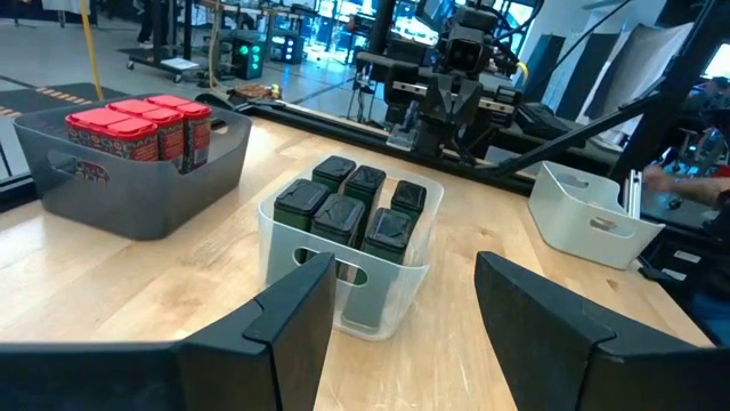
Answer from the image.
Where is the lid at (300, 200) left-right relative to the gripper fingers, and how far? Use m.
Answer:
0.064 m left
need to line the fingers up with the dark grey tray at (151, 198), which way, left or right?
Answer:
Left
how far till the fingertips are even with the dark grey tray
Use m.
Answer:
0.205 m
